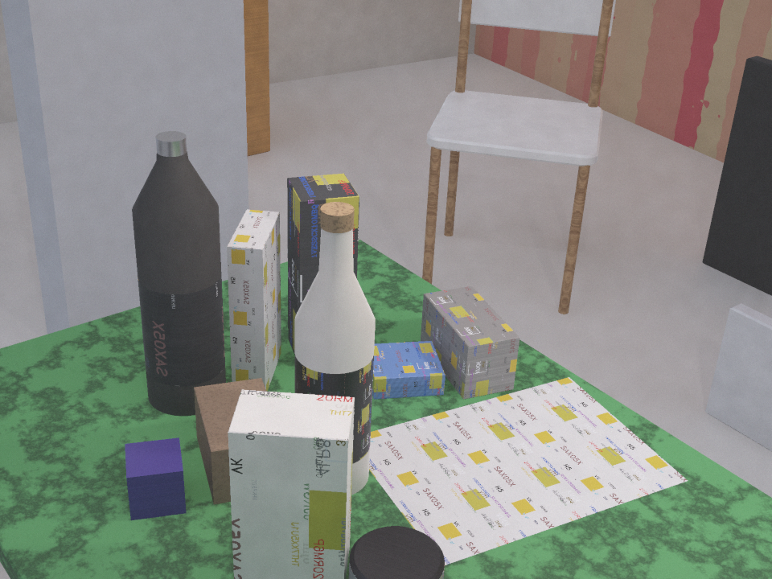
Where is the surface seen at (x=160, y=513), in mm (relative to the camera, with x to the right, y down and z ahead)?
(-218, 216, 988)

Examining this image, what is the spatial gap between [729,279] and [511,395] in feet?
6.560

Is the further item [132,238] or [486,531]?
[132,238]

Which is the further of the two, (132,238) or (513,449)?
(132,238)

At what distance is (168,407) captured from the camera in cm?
112.9

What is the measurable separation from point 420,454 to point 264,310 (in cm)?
23.0

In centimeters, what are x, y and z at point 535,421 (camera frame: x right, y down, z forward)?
(16.8, 14.9, 115.1)

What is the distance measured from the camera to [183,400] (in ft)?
3.684

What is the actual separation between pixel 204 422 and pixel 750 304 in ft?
7.251

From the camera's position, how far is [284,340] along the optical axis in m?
1.278

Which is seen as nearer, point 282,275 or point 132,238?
point 282,275

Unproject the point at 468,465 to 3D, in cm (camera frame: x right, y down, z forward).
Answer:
(8.7, 18.5, 107.8)

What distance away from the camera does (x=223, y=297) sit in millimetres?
1367

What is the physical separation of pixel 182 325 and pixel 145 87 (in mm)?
1339

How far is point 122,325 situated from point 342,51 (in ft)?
11.207

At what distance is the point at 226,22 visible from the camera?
233.8 cm

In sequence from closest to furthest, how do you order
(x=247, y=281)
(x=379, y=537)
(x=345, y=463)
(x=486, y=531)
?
(x=345, y=463)
(x=379, y=537)
(x=486, y=531)
(x=247, y=281)

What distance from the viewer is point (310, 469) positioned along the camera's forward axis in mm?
845

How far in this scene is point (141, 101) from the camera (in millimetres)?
2289

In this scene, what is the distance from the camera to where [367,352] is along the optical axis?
0.960 meters

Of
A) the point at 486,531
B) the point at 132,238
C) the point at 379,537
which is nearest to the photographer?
the point at 379,537

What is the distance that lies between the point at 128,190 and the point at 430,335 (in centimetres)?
131.9

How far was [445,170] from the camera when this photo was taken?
3632mm
